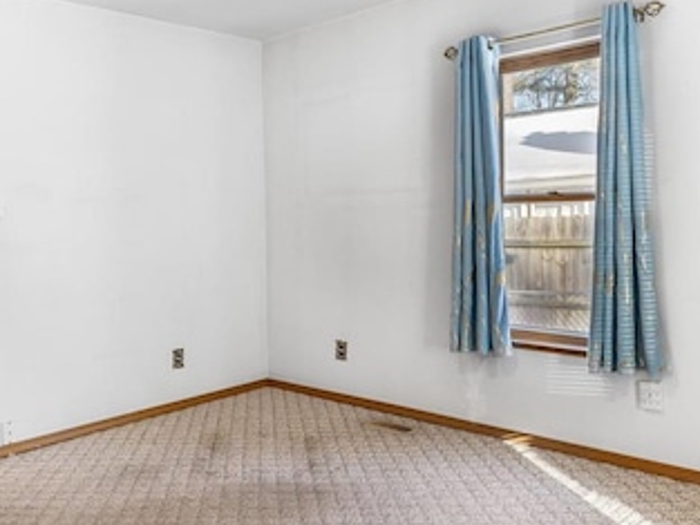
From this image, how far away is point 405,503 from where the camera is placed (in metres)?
3.16

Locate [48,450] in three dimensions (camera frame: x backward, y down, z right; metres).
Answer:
(-3.63, 1.04, -1.66)

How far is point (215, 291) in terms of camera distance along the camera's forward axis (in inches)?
188

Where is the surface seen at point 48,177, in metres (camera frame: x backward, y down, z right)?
(-3.71, -0.49, -1.73)

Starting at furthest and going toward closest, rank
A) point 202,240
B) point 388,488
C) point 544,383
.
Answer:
point 202,240 > point 544,383 > point 388,488

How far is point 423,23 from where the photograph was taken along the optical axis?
424 centimetres

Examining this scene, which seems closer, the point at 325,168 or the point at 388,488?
the point at 388,488

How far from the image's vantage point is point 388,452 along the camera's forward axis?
381 centimetres

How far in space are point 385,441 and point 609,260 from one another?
1489 millimetres

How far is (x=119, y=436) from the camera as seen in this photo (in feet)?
12.8

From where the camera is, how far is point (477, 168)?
3.91 m

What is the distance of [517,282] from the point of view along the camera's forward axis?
164 inches

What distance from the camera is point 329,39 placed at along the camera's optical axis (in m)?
4.65

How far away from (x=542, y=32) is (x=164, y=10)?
2.15 metres

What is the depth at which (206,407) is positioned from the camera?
456cm

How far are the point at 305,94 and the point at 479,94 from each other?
137cm

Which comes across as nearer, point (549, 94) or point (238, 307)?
point (549, 94)

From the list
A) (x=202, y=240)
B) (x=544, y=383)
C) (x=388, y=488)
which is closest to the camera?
(x=388, y=488)

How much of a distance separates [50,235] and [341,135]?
2.00 meters

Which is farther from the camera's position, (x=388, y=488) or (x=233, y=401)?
(x=233, y=401)

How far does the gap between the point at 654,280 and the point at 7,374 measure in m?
3.26

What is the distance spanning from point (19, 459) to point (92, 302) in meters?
0.98

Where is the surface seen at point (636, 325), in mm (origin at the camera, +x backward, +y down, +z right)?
(-3525, 280, 1274)
